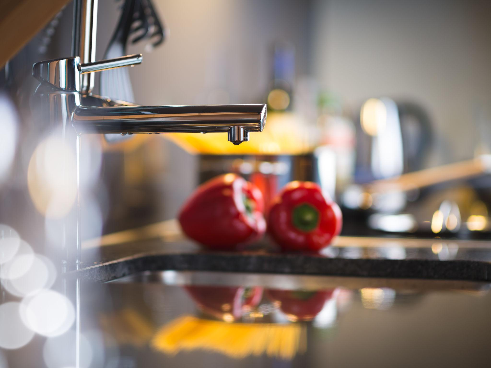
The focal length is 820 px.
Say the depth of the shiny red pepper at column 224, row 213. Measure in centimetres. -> 98.7 centimetres.
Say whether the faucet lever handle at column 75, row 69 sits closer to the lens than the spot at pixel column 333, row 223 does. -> Yes.
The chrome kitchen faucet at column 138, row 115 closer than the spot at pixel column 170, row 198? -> Yes.
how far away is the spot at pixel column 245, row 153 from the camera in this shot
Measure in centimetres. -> 116.1 centimetres.
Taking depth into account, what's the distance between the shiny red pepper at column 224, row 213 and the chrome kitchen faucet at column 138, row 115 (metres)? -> 0.254 metres.
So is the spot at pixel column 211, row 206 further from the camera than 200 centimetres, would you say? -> No.
